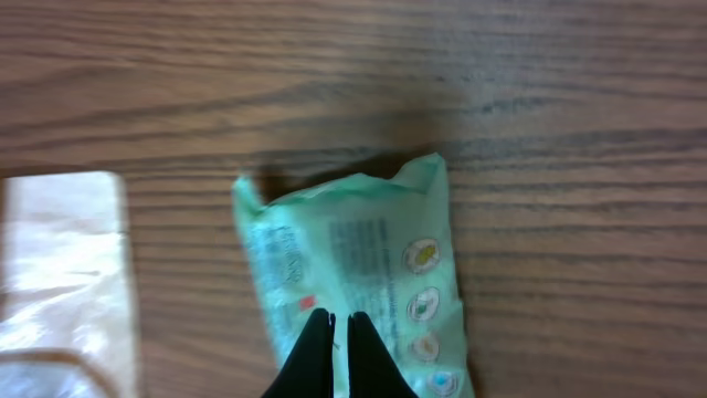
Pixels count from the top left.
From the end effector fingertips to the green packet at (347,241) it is 0.04 m.
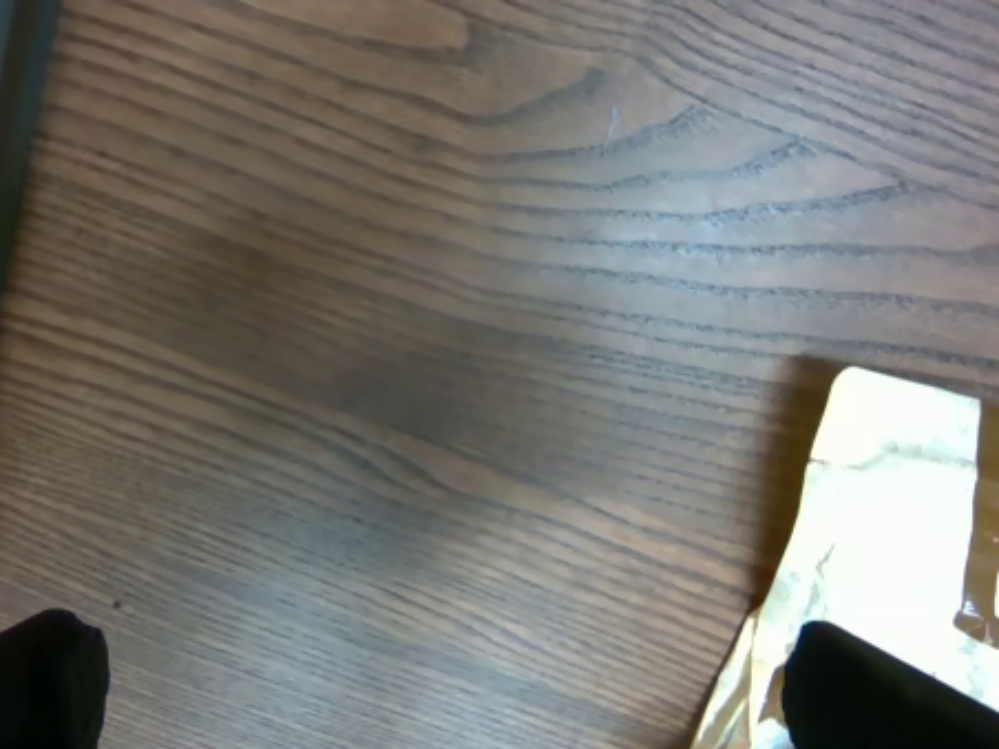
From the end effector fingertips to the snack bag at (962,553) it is 0.18 m.
